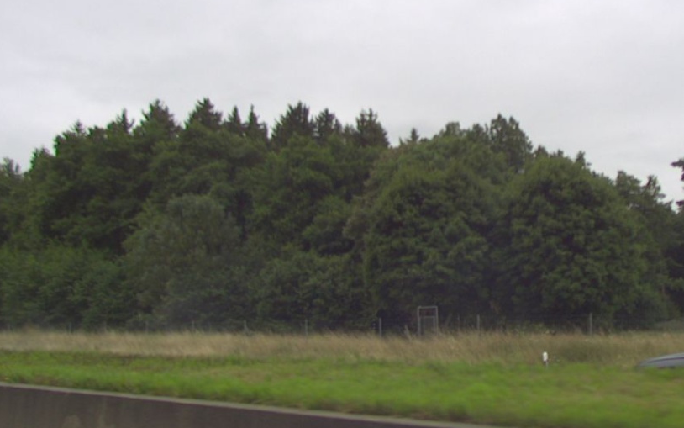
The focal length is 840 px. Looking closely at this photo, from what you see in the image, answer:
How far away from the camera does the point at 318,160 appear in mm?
67742

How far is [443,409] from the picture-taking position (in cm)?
471

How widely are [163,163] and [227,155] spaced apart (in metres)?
5.81

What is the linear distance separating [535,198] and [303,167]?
2885 cm

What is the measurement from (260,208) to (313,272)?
15.0 m

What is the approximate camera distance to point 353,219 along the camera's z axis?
64.3 meters

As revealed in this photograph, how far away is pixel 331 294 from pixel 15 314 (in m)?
40.5

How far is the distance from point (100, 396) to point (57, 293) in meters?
74.7

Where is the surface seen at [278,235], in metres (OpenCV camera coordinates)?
(-4.83, 1.72, 66.37)

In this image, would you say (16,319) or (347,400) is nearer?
(347,400)

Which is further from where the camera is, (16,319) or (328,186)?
(16,319)

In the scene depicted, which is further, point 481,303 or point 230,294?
point 230,294

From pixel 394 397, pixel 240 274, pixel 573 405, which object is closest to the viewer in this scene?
pixel 573 405

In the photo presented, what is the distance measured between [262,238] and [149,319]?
12.5 m

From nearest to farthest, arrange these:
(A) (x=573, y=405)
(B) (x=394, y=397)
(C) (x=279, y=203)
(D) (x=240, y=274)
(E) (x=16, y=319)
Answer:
1. (A) (x=573, y=405)
2. (B) (x=394, y=397)
3. (D) (x=240, y=274)
4. (C) (x=279, y=203)
5. (E) (x=16, y=319)

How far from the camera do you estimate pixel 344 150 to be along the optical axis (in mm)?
70183

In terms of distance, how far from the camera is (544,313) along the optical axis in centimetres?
3948

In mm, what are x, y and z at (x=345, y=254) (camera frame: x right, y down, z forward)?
(397, 2881, 61983)

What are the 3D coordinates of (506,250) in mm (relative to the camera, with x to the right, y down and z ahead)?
(8388, 1748, 42055)

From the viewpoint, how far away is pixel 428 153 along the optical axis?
59.1 meters

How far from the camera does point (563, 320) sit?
4152 cm

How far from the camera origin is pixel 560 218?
133 feet

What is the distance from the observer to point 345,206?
70.0 metres
